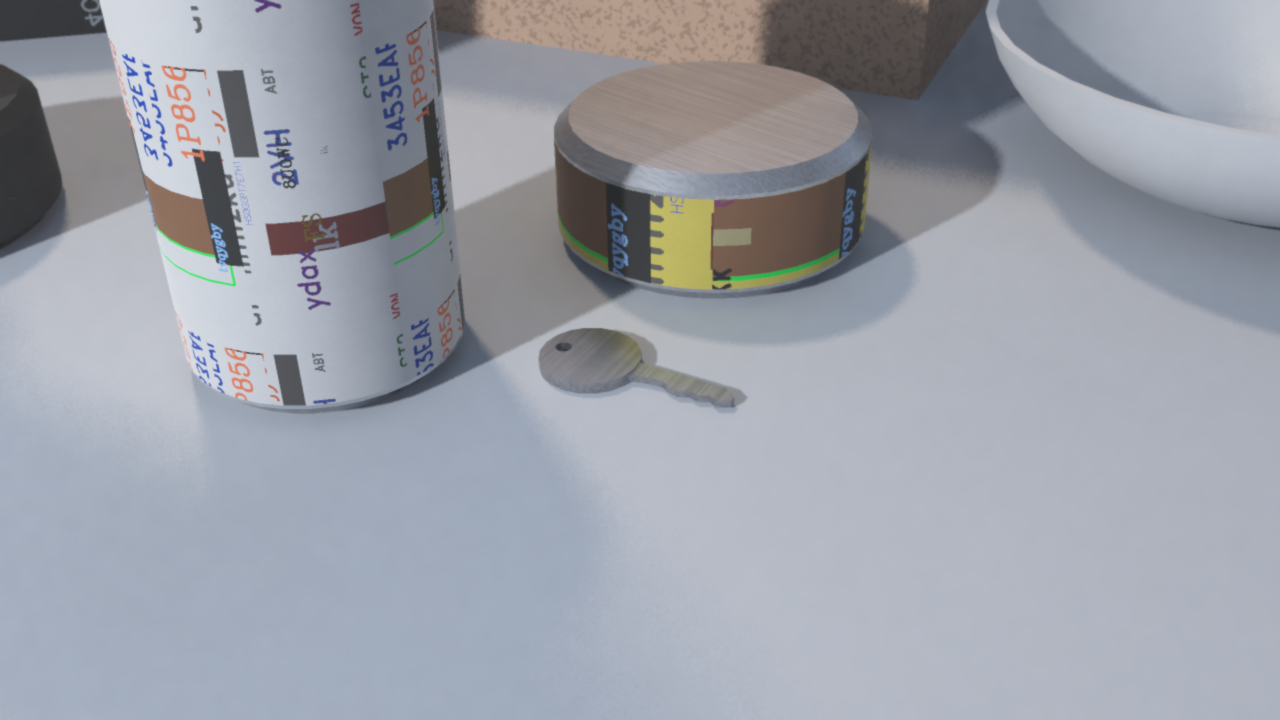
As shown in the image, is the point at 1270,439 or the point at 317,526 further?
the point at 1270,439

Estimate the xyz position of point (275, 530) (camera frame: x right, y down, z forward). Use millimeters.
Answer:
(-73, 34, 257)

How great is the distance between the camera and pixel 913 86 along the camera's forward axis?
0.439 meters

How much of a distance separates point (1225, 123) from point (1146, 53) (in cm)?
3.9

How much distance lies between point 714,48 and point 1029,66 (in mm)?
142

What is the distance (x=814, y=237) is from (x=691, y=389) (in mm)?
60

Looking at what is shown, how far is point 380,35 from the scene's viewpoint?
0.252m

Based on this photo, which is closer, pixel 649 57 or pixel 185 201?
pixel 185 201

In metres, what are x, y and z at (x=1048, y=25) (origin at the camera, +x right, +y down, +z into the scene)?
(0.133, -0.109, 0.420)

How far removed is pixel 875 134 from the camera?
16.43 inches

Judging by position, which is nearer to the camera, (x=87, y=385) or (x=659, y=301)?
(x=87, y=385)

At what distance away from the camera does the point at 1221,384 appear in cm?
29.6

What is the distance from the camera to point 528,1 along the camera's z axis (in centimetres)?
48.4

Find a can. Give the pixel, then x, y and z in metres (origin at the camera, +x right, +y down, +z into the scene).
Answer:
(712,178), at (0.018, -0.044, 0.312)

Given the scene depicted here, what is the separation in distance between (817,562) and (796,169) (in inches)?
4.30

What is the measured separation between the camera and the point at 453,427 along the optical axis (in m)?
0.286

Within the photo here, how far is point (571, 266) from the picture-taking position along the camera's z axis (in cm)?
34.6

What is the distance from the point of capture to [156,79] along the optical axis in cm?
24.8
